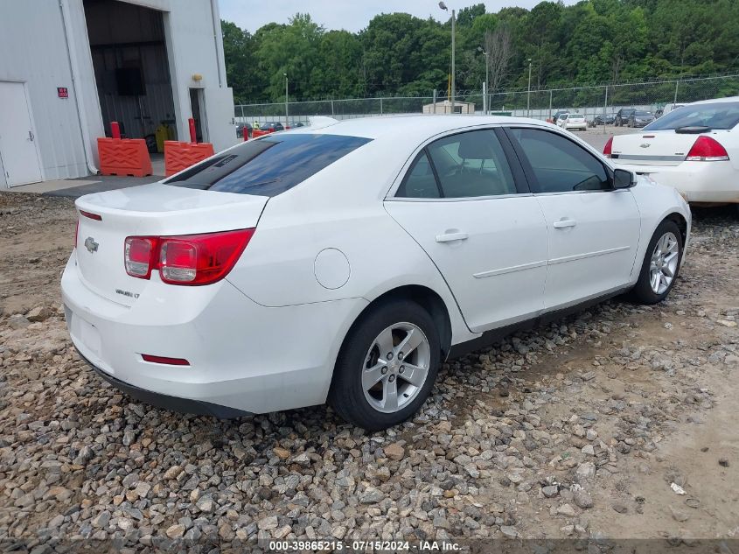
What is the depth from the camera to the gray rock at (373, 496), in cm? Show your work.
Edge pixels: (359, 496), (384, 496)
Actual span across the view ~ 11.5 cm
Apparent span = 384 - 359 = 25 px
Focal length ~ 580 px
Distance = focal length * actual span / apparent span = 580 * 11.5 / 25 = 266.8 cm
